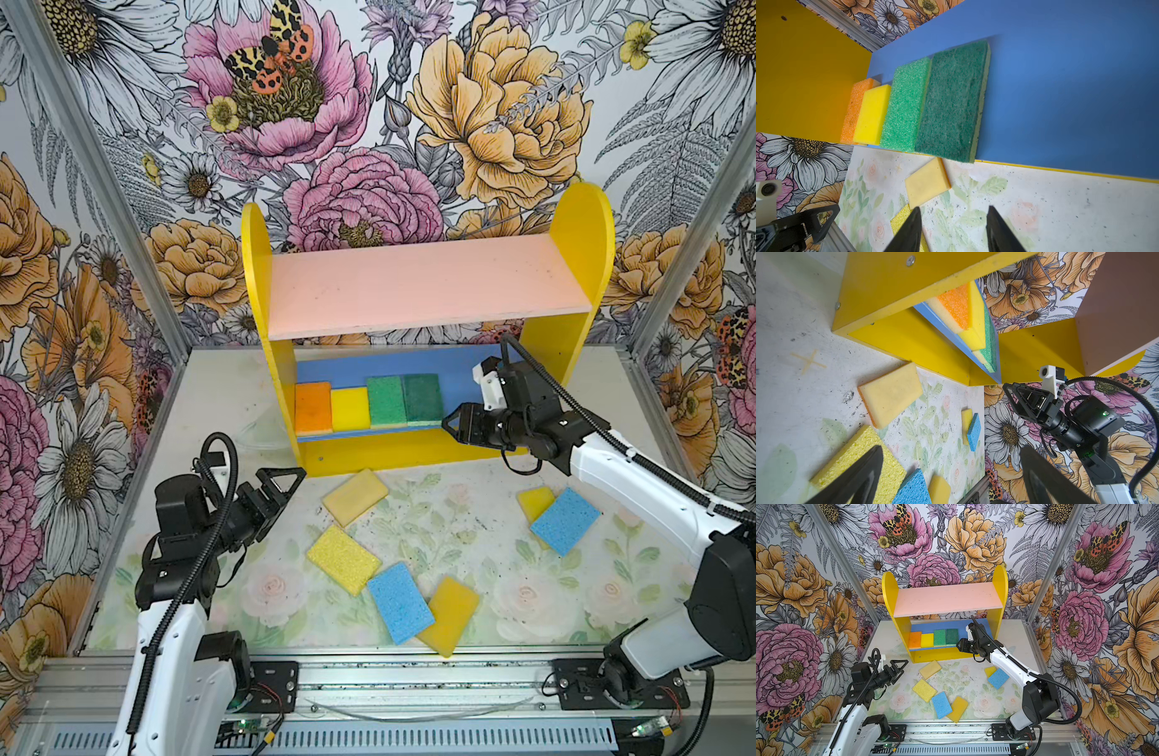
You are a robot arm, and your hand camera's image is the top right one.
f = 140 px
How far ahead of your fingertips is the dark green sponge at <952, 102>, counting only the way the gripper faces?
About 3.1 in, forward only.
